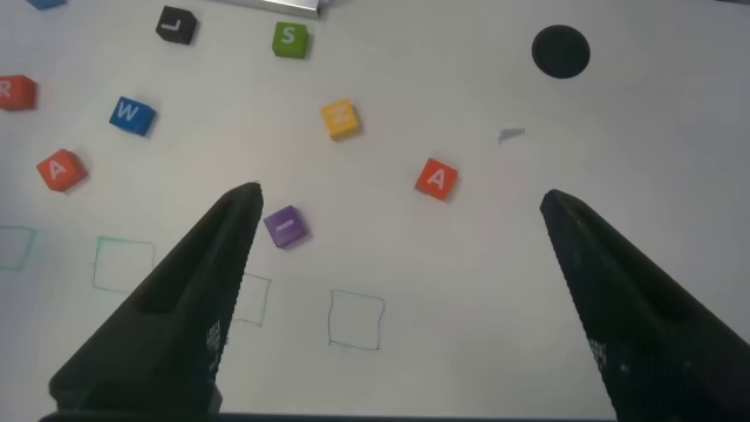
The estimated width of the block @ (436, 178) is 3.2 cm.
